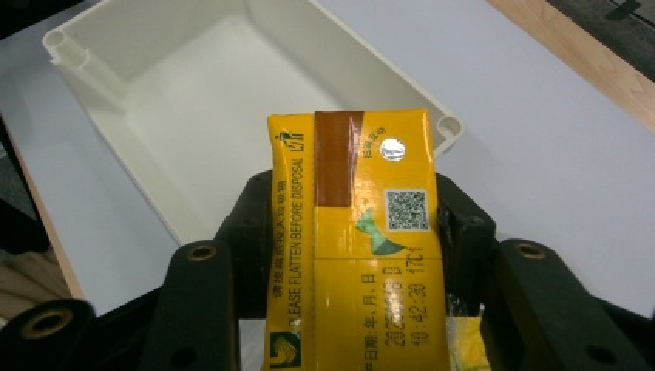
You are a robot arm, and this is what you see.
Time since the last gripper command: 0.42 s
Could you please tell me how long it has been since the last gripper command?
It has been 0.42 s since the last gripper command.

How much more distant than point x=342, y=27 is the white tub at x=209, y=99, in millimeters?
approximately 62 mm

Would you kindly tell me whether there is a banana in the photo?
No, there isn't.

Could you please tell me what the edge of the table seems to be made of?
The edge of the table seems to be made of wood.

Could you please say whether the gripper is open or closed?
Closed on an object.

